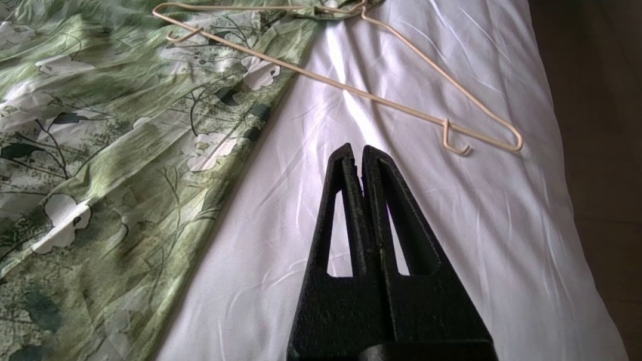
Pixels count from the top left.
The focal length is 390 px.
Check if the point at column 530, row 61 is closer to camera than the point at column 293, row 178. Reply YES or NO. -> NO.
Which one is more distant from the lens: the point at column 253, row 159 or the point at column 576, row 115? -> The point at column 576, row 115.
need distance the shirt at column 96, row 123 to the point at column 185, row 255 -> 148 mm.
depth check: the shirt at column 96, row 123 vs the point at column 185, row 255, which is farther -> The shirt at column 96, row 123.
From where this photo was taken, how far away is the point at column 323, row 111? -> 361 mm.
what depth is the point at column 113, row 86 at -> 357 mm.
